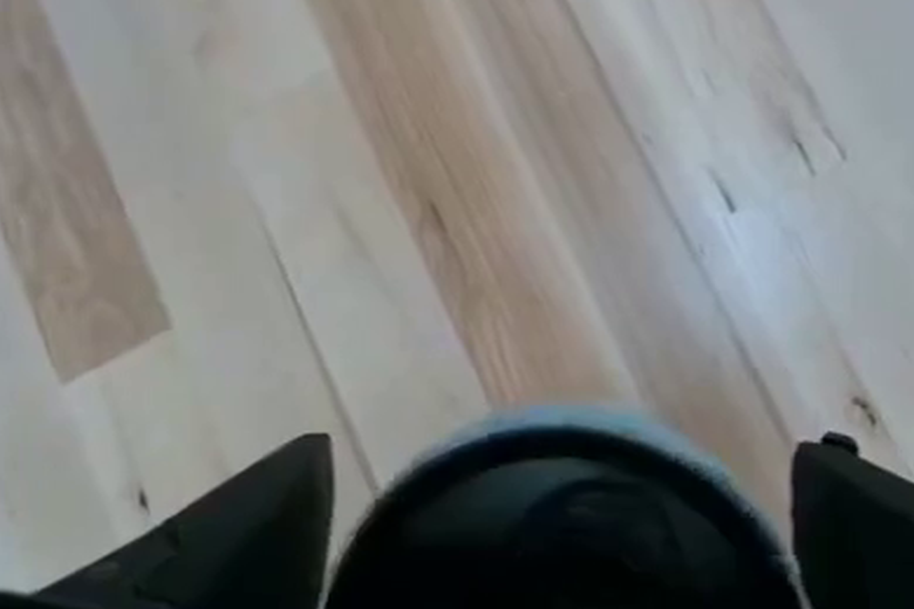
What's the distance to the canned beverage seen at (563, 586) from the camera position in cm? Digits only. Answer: 9.7
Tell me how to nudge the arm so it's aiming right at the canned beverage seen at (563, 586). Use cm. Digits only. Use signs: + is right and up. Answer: (-0.2, -0.8)
